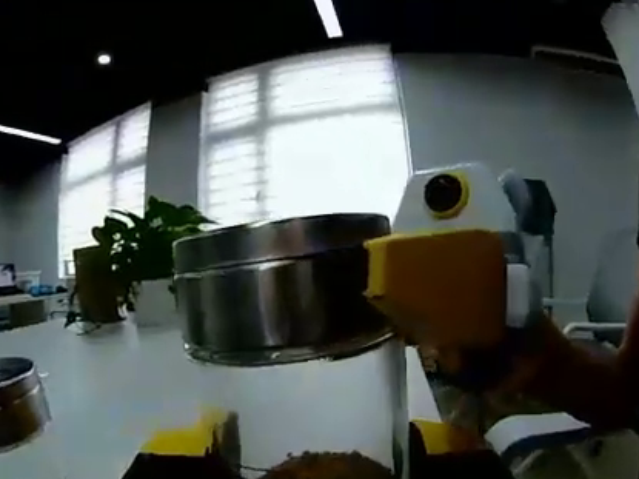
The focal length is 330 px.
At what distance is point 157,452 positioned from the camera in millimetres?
74

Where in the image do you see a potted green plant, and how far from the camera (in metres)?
[139, 264], 0.795 metres

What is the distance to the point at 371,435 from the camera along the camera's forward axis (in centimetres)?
7.0

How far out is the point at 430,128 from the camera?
2.193 m

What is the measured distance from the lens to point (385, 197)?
7.573ft

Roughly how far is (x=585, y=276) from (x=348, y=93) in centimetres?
231.7

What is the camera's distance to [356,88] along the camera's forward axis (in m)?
2.395

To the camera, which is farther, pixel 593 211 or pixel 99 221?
pixel 99 221

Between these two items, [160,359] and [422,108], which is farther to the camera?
[422,108]

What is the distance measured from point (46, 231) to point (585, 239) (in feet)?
18.820

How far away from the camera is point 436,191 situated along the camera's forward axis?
0.563 feet

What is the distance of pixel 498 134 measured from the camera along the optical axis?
2063mm

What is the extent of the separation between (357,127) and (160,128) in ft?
6.090

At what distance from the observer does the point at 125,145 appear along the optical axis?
291.5cm

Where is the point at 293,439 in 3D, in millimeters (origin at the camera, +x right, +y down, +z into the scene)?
(-6, 48, 67)

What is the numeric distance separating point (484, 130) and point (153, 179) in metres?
2.835

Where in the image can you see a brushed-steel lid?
[287,302]

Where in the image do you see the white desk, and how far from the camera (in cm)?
(108,379), 37.6 cm

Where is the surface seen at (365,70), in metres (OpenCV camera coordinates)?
(0.372, -1.401, 2.388)

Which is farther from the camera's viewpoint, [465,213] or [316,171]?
[316,171]
